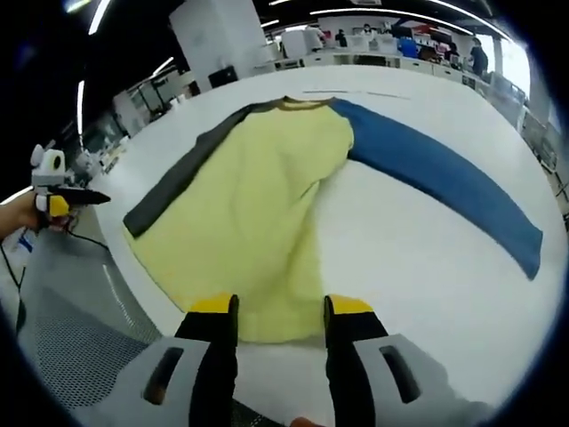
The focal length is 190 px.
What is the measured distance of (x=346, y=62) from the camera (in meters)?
1.868

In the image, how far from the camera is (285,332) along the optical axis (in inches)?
4.15

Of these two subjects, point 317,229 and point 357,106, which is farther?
point 357,106

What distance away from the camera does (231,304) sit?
91 mm

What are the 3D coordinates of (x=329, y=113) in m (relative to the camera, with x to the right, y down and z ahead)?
(0.087, -0.181, 0.298)

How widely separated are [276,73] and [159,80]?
654.6cm

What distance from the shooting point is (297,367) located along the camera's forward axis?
9.2 cm

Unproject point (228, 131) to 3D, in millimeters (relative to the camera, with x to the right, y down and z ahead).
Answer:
(-107, -168, 347)

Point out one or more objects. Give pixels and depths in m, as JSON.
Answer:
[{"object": "table", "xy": [418, 258], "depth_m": 0.116}]

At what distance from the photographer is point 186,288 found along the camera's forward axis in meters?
0.151

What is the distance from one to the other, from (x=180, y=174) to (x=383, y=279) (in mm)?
319

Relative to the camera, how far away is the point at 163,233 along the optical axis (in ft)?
0.691

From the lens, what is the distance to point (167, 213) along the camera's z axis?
0.775 feet

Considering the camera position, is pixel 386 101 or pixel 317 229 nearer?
pixel 317 229

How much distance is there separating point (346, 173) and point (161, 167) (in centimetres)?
39.7

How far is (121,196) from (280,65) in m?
3.279

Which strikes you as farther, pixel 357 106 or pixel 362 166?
pixel 357 106

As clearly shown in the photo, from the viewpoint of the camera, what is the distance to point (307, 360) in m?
0.094
